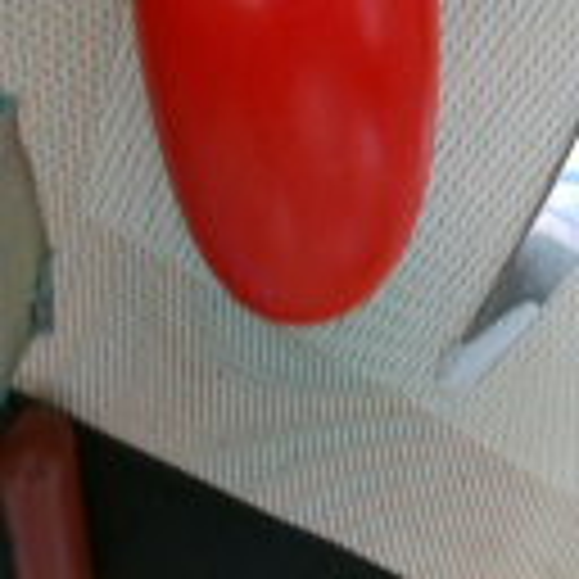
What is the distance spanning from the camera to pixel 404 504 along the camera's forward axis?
15.8 cm

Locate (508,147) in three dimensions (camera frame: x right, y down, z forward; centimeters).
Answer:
(4.8, -2.4, 12.1)

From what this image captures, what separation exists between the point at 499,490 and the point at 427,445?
0.024 m

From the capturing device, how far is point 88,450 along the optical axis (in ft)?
0.493

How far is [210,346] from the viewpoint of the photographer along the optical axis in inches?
5.54

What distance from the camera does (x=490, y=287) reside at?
0.435 ft

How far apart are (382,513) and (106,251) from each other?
9.3 centimetres

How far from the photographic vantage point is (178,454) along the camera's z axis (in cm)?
15.2

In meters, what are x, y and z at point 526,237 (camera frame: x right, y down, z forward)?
(0.055, -0.010, 0.128)

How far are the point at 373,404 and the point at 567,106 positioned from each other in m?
0.070

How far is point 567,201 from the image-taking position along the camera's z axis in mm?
124

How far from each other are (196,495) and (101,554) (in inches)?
1.28

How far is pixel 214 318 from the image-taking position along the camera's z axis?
0.453 ft

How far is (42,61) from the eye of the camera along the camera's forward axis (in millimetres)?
118

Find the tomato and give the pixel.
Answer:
(291, 147)
